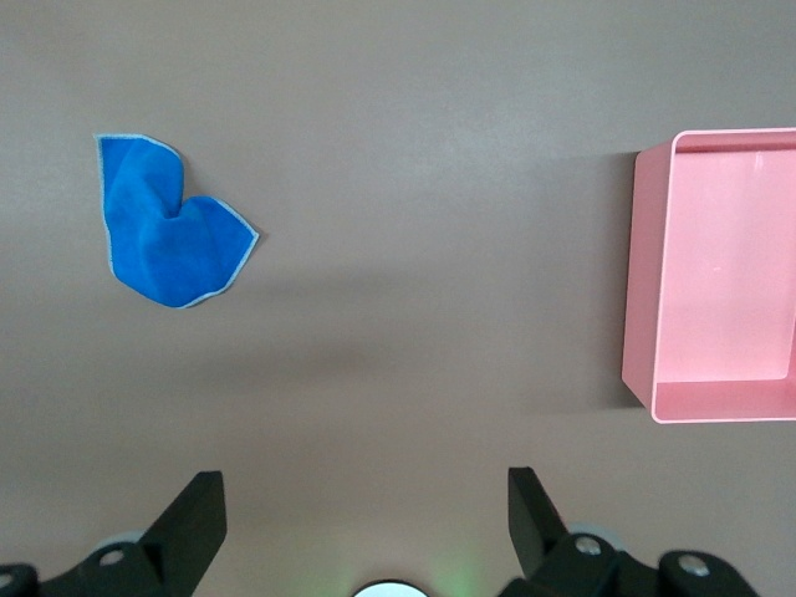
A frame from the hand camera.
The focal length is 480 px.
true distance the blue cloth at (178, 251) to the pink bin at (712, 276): 673 mm
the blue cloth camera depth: 580 mm
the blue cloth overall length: 215 mm
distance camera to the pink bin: 616 mm
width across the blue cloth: 137 mm
